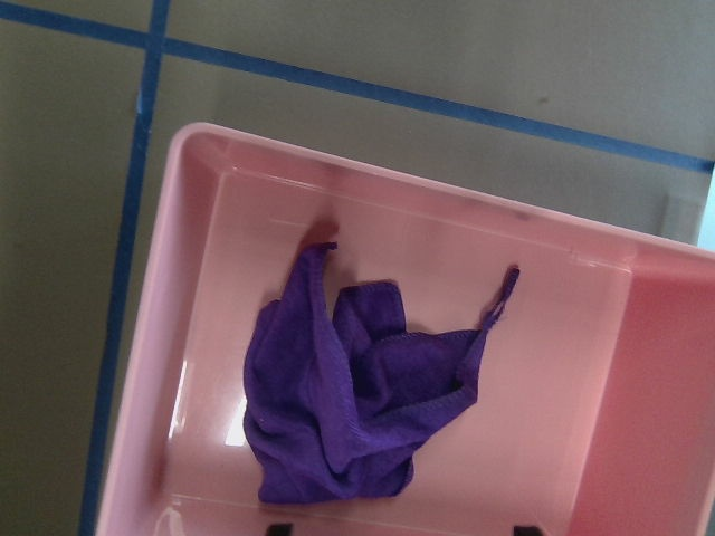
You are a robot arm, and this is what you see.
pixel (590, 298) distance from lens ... 37.7 cm
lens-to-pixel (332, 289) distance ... 35.1 cm
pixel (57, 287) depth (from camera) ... 33.0 cm
